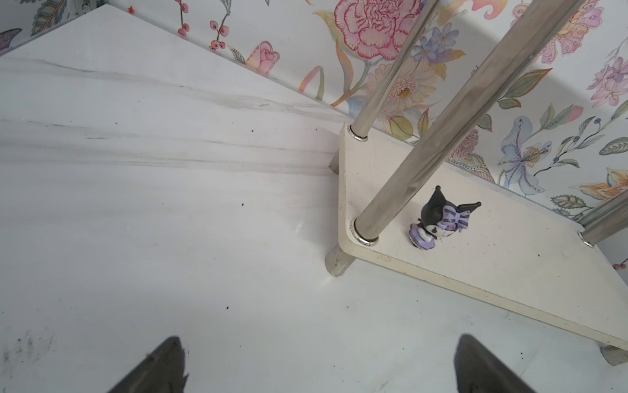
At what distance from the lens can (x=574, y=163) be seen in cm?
67.6

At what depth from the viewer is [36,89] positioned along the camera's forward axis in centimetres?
30.2

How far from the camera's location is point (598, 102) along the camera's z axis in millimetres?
575

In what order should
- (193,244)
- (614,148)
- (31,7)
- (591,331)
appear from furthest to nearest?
(614,148), (31,7), (591,331), (193,244)

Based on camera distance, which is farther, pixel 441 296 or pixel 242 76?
pixel 242 76

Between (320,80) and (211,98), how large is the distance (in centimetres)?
23.6

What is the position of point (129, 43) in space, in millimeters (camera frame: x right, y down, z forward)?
(-260, -202, 411)

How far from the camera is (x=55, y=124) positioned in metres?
0.287

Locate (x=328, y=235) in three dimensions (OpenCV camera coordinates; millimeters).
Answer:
(18, 43, 348)

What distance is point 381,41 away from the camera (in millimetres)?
519

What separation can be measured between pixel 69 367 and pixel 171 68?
35.8 centimetres

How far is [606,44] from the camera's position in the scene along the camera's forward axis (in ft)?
1.657

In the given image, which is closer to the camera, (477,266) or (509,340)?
(477,266)

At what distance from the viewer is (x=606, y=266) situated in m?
0.470

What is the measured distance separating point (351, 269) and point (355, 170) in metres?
0.107

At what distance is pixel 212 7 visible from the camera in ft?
1.606

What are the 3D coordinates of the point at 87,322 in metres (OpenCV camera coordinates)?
(-0.157, 0.081, 0.207)

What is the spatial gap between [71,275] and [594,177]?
1001 millimetres

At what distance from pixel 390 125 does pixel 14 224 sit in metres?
0.586

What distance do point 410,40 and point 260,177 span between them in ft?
0.728

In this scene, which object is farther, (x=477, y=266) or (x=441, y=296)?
(x=441, y=296)

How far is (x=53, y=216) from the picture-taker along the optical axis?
238 mm

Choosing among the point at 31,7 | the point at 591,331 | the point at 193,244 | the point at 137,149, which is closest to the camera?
the point at 193,244
